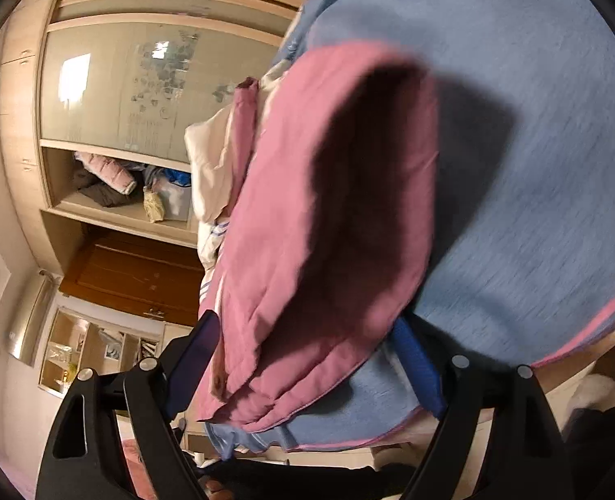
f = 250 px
<question>Verify: the spot at (361, 372) has smaller depth from the camera than the spot at (125, 293).</question>
<answer>Yes</answer>
<question>Tell me the distance from the viewpoint to the spot at (153, 245).</question>
<answer>230.6 centimetres</answer>
<question>What's farther from the viewpoint: the spot at (158, 149) or the spot at (411, 274)?</question>
<answer>The spot at (158, 149)</answer>
<question>Roughly how much farther back than the spot at (357, 268) is the spot at (184, 104)?</question>
<answer>85.7 centimetres</answer>
